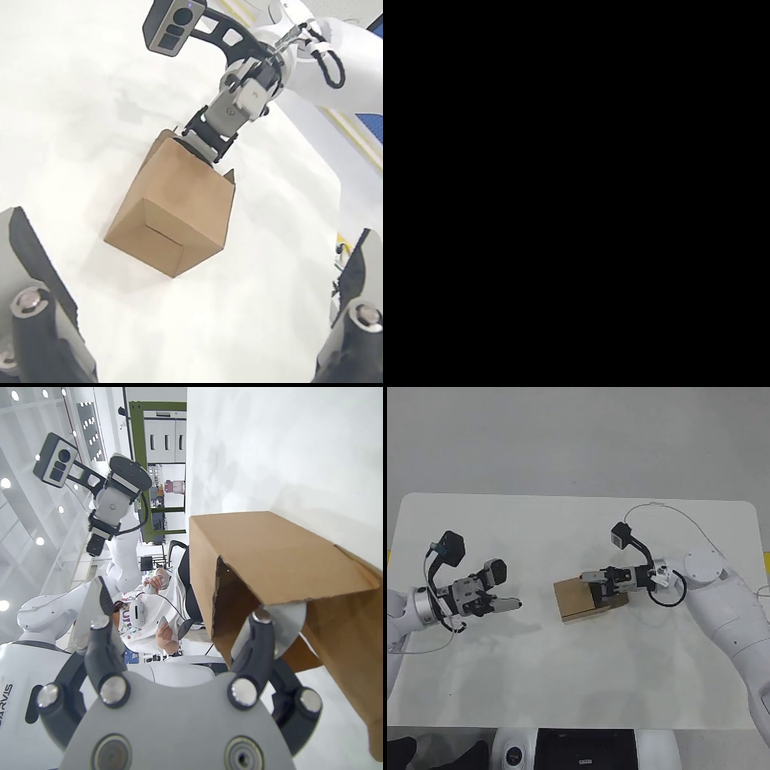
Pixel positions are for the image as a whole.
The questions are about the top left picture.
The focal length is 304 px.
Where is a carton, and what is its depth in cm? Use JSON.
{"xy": [174, 207], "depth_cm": 24.1}
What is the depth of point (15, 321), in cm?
6.8
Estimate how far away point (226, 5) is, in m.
2.656
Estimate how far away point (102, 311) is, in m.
0.248
